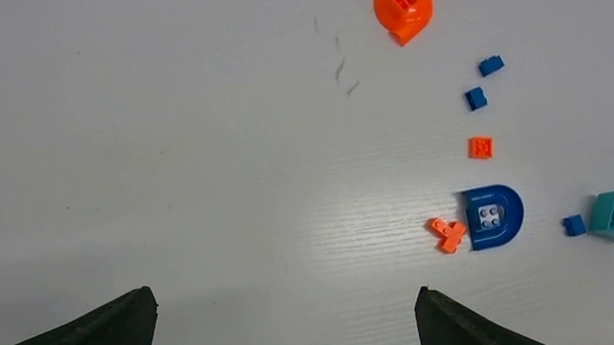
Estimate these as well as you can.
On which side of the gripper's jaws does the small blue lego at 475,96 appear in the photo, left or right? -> right
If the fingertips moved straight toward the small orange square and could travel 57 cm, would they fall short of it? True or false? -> False.
